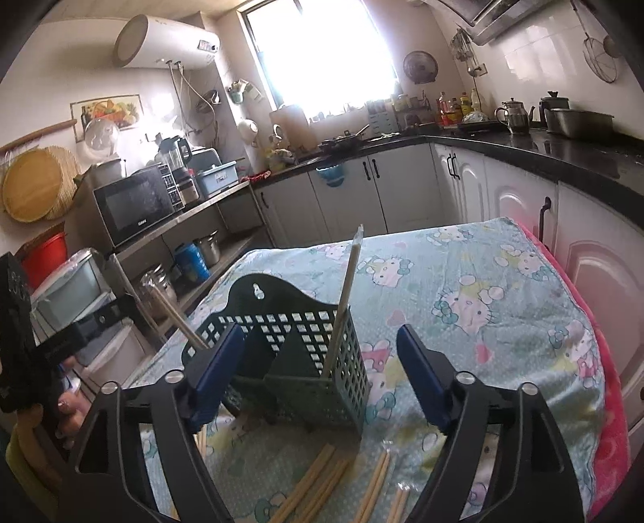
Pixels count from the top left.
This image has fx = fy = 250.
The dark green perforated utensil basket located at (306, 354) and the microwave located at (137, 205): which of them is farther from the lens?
microwave

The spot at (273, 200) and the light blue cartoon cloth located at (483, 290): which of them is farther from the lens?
spot at (273, 200)

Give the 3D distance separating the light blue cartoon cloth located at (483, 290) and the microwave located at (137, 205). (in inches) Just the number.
47.2

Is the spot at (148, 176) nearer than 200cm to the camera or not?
Yes.

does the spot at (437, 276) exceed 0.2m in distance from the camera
Yes.

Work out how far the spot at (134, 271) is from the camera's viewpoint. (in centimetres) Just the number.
108.9

